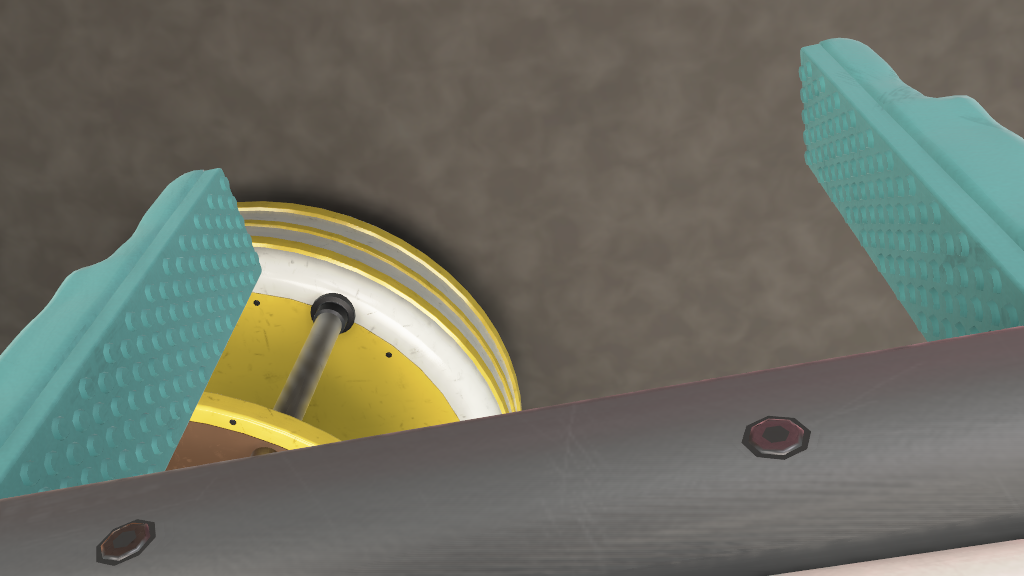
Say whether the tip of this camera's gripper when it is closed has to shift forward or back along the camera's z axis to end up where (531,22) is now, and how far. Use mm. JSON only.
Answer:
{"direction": "forward", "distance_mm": 858}

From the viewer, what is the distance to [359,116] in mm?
1109

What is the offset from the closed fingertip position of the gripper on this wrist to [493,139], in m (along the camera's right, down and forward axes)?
(-0.022, -0.151, 0.928)

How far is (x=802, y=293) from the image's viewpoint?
1184 mm

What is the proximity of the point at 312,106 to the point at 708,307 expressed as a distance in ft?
1.794

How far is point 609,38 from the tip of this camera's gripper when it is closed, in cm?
90.3

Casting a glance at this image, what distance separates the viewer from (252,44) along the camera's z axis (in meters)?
1.075

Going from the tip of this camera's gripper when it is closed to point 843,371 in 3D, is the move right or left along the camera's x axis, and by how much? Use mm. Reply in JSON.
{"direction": "right", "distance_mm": 25}

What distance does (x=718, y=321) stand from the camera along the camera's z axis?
121.2 centimetres

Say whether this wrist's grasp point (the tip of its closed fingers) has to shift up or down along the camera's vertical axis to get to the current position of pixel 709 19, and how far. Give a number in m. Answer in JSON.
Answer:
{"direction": "up", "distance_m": 0.268}

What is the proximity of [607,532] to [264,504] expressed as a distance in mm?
28

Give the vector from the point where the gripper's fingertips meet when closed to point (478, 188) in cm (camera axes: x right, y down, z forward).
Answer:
(-4.1, -9.6, 96.0)

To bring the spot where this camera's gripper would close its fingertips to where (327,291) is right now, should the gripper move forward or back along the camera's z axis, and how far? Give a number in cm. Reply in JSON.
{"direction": "forward", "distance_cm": 81.5}

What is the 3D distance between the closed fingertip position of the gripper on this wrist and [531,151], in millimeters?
942

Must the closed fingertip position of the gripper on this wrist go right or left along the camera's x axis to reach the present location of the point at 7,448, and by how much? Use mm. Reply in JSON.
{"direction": "left", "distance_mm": 60}

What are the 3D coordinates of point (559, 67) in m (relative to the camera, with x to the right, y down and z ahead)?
(0.053, -0.248, 1.065)

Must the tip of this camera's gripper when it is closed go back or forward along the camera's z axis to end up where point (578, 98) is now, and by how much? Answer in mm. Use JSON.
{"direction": "forward", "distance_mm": 897}

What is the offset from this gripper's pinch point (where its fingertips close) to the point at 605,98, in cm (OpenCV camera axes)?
(10.6, -19.2, 89.4)

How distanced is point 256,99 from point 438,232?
26.6cm

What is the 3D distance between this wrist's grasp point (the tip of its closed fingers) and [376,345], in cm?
85.7
